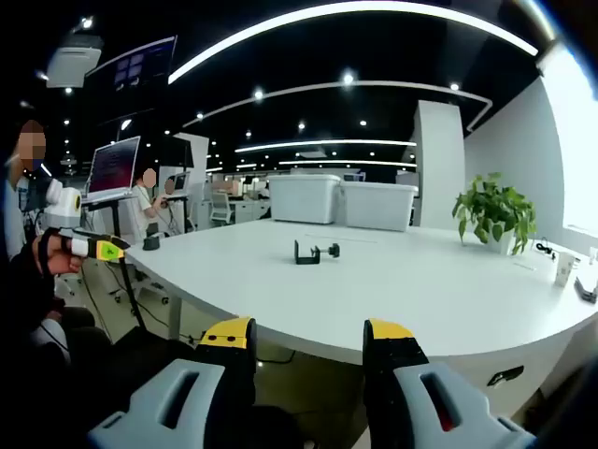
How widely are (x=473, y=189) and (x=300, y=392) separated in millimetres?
1264

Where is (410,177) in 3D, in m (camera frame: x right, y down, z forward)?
(1.431, -0.673, 2.458)

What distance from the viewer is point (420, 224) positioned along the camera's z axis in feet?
8.605

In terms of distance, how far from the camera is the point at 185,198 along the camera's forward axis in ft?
5.750

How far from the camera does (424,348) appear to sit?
0.164m

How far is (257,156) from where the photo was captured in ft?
16.525

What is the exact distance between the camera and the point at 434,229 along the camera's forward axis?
110.1 centimetres

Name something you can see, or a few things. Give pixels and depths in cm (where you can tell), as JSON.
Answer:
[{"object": "black fixture", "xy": [307, 260], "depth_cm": 46.6}, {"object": "stand", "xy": [117, 219]}]

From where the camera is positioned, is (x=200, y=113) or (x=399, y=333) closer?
(x=399, y=333)

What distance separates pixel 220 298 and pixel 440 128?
3.458 m

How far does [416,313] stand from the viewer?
240mm

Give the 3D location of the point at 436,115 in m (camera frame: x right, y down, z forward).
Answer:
(2.072, -1.775, 2.330)

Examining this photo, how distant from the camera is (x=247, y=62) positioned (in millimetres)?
2073

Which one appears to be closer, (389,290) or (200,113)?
(389,290)

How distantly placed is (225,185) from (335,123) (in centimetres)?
298.8

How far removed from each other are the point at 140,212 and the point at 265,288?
1.599 metres

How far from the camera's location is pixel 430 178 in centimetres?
250.3

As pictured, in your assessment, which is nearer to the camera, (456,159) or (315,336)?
(315,336)
